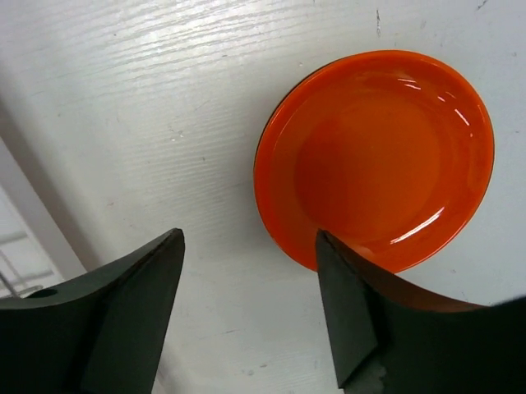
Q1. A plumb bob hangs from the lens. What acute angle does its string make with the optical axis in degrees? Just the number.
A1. 22

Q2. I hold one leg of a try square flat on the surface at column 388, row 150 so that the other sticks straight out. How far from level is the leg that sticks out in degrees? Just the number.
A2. 86

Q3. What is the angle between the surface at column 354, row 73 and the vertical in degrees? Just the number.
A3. 40

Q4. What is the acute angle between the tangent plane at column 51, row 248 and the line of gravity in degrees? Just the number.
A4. 9

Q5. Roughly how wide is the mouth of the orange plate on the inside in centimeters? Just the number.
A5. 13.8

